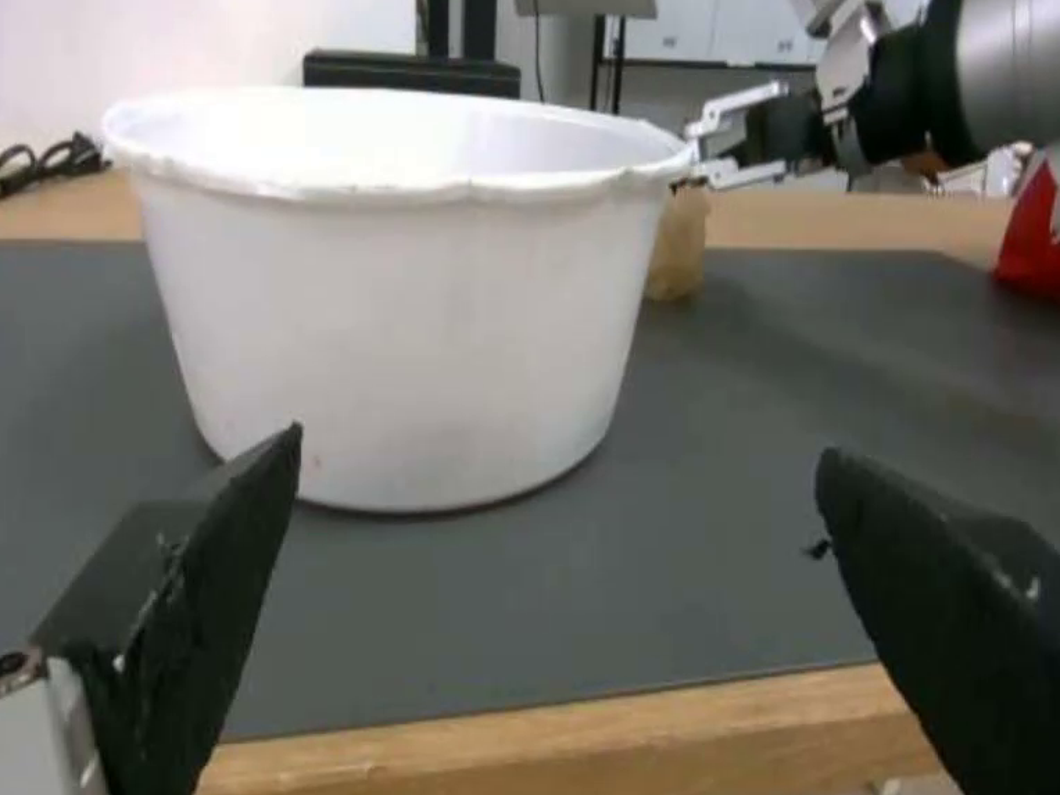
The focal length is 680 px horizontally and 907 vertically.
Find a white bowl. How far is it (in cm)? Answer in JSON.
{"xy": [401, 274], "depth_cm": 20.6}
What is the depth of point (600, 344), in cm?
25.5
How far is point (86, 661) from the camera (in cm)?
7.7
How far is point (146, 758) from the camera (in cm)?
8.0
